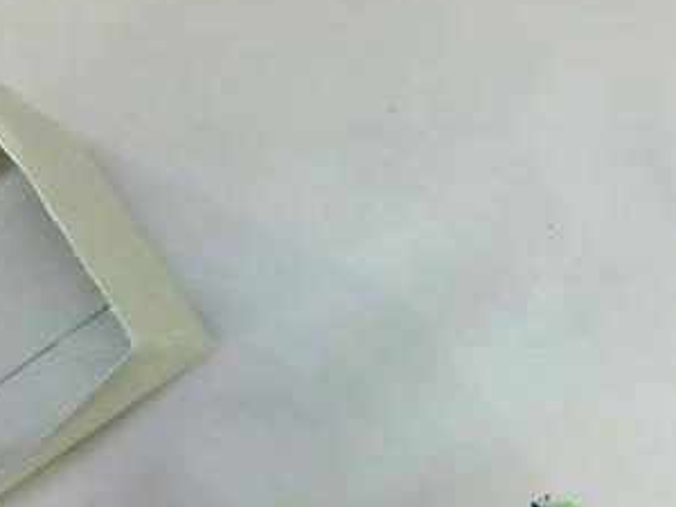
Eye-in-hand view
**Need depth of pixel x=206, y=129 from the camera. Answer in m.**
0.248 m

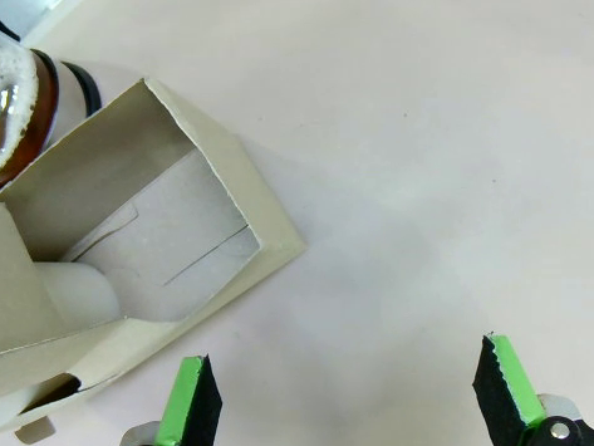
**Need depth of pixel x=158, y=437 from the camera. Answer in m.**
0.097 m

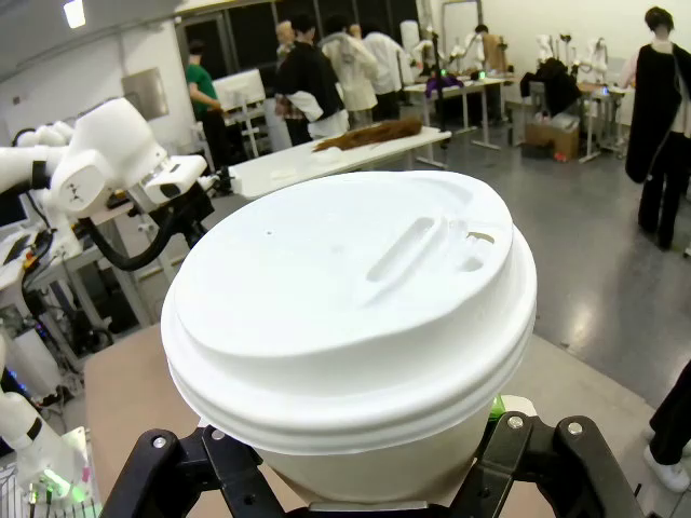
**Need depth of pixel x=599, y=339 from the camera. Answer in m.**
1.726 m

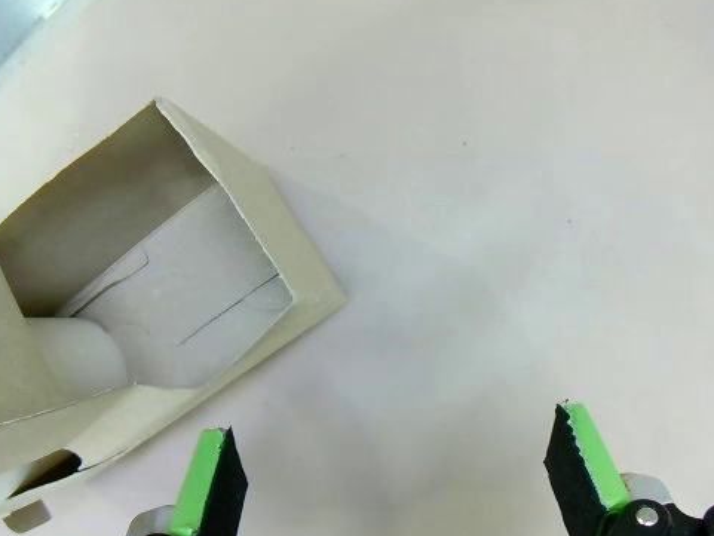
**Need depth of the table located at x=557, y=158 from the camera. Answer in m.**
0.232 m

